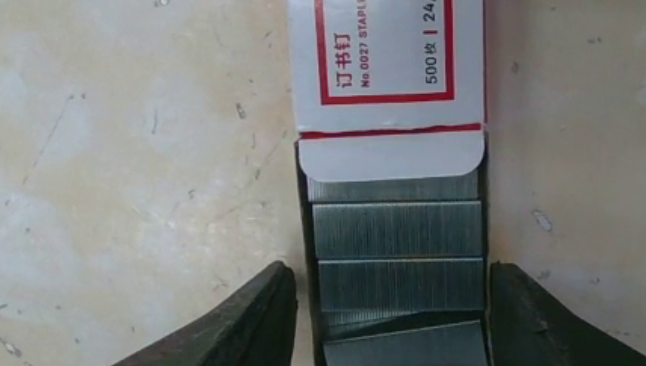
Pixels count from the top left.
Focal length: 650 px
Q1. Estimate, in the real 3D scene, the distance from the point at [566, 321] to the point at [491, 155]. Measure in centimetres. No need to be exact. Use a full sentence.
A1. The real-world distance between the point at [566, 321] and the point at [491, 155] is approximately 5 centimetres.

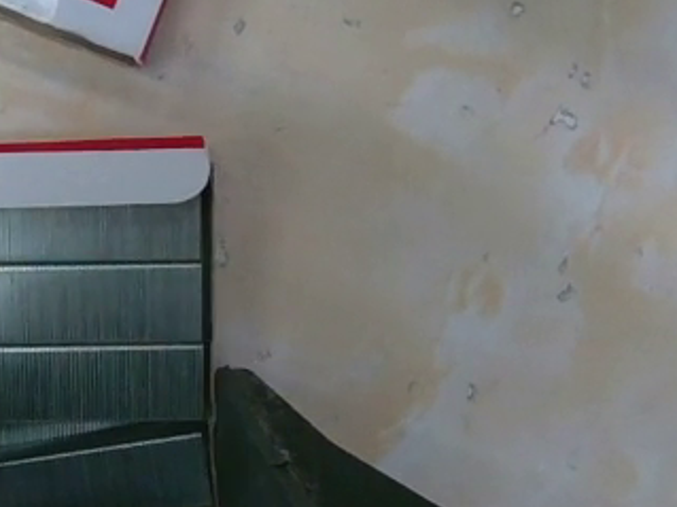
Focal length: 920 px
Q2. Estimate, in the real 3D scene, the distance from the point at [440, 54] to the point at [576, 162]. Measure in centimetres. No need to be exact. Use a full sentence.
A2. The real-world distance between the point at [440, 54] and the point at [576, 162] is approximately 3 centimetres.

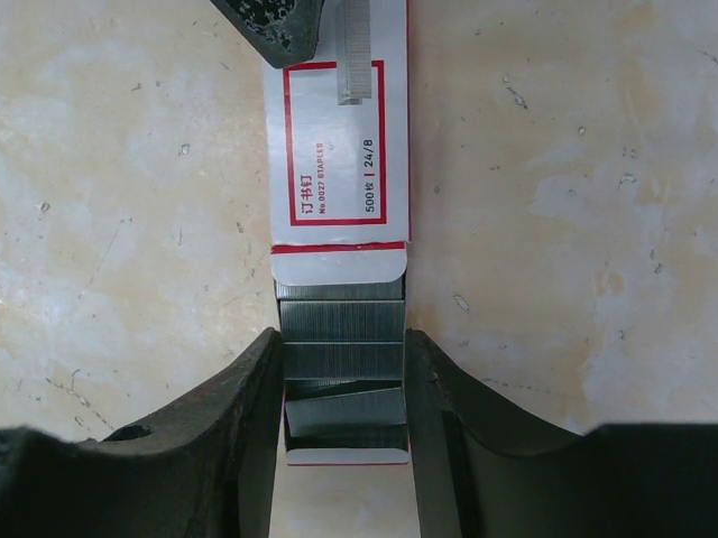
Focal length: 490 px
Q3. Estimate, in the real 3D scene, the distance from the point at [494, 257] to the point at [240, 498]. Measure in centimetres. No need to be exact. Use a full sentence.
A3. The real-world distance between the point at [494, 257] and the point at [240, 498] is approximately 10 centimetres.

